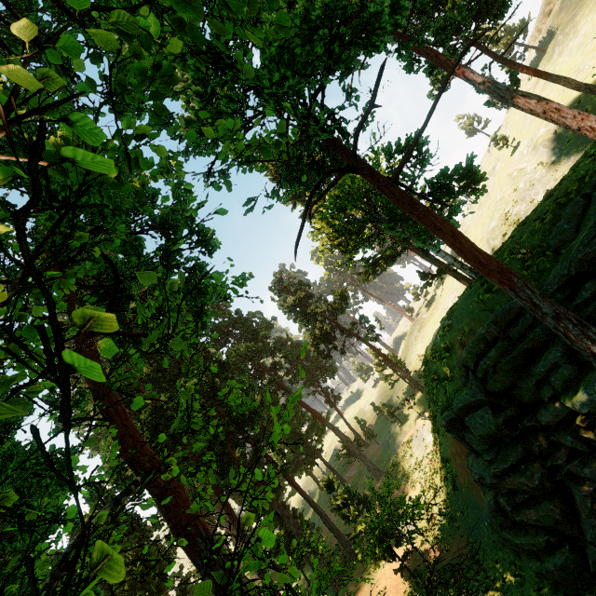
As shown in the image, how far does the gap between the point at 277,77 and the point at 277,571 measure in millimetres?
9543

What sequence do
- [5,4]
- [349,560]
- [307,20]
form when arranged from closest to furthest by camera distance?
[307,20] < [5,4] < [349,560]

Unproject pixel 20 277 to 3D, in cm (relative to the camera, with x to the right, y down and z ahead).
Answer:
(-339, -24, 363)

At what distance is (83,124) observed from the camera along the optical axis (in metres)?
1.56

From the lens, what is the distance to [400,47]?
12141 mm

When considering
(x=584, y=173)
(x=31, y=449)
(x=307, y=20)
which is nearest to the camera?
(x=307, y=20)

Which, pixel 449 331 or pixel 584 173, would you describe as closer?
pixel 584 173

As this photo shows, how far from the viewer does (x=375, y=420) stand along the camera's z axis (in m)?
56.4

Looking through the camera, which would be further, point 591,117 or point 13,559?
point 591,117

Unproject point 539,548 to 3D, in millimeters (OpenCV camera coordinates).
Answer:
(8008, 8317, 9875)

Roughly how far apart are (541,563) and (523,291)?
30.4 ft

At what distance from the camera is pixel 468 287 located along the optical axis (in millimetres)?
15555

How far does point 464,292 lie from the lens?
1625 centimetres

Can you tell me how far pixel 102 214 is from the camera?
12.9 meters

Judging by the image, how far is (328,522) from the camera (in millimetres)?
25766

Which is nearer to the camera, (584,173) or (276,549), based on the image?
(584,173)

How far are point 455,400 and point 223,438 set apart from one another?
783 inches

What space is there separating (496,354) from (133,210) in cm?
1378

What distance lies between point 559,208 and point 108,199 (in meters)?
15.1

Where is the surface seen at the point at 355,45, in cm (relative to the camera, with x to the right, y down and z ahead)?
(185, -818, 964)

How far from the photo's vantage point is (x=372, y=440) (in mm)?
50188

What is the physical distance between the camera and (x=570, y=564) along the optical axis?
8898 mm

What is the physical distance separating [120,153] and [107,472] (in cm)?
596
